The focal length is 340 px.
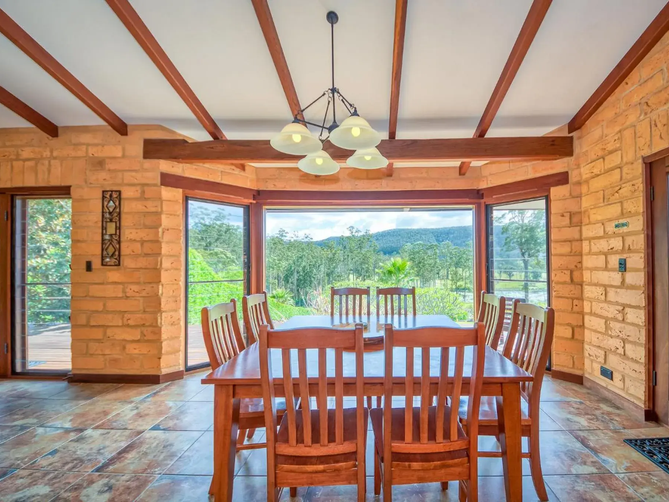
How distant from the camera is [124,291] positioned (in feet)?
11.9

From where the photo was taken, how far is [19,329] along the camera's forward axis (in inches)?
150

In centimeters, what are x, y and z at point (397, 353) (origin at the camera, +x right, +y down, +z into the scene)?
(36, 59, 194)

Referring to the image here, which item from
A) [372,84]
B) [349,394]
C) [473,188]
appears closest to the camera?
[349,394]

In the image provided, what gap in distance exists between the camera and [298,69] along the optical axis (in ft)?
9.48

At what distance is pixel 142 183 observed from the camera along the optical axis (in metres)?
3.66

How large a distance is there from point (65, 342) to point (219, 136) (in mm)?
2880

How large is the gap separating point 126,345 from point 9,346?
55.4 inches

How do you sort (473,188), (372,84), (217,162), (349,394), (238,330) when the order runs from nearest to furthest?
(349,394)
(238,330)
(372,84)
(217,162)
(473,188)

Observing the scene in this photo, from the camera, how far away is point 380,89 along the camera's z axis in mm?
3083

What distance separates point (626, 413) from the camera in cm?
275

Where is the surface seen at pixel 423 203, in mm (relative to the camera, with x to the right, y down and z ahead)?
(1214, -653, 4580)

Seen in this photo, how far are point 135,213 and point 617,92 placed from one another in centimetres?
478

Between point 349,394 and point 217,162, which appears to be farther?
point 217,162

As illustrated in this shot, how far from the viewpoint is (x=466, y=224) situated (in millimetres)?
4712

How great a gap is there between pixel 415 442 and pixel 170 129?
3803mm

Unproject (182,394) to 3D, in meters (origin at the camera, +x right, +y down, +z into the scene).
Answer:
(-1.47, 1.40, 3.28)

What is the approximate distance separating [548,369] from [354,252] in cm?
277

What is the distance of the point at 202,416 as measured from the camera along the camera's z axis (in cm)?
282

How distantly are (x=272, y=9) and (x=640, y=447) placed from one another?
397 cm

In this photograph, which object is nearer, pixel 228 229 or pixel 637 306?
pixel 637 306

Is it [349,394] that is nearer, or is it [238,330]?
[349,394]

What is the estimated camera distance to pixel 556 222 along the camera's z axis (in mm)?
3612
